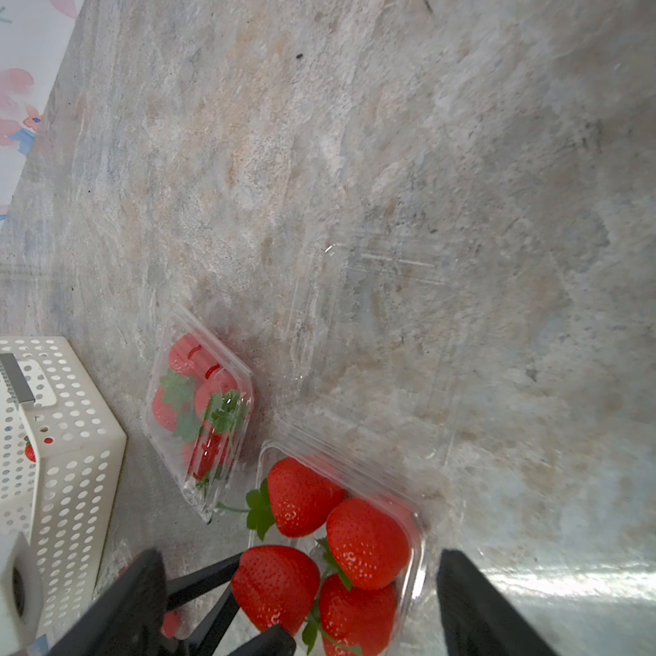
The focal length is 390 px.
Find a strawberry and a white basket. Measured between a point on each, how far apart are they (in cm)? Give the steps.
Strawberry: pixel (276, 581), depth ≈ 19.0 cm
White basket: pixel (75, 468), depth ≈ 37.1 cm
Gap in the image plane ≈ 20.5 cm
Depth gap = 37.1 - 19.0 = 18.1 cm
Total distance = √(gap in the image plane² + depth gap²) = √(20.5² + 18.1²) = 27.3 cm
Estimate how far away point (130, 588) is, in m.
0.079
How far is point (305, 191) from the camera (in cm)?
23.2
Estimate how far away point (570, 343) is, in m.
0.151
